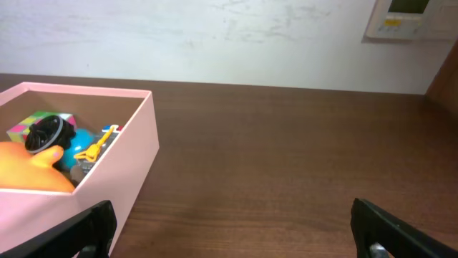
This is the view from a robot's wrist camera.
[request] Still short of the yellow soft toy after the jaws advance 30 cm straight ahead? Reply YES or NO.
[reply] NO
[request] Still short of the pastel puzzle cube after the jaws advance 30 cm straight ahead? Reply YES or NO.
[reply] NO
[request] Looking at the gripper, is the pastel puzzle cube off to its left or its right? Tell me briefly.
[reply] Relative to my fingers, the pastel puzzle cube is on my left.
[request] Say whether the yellow soft toy is left of the gripper. Reply YES or NO.
[reply] YES
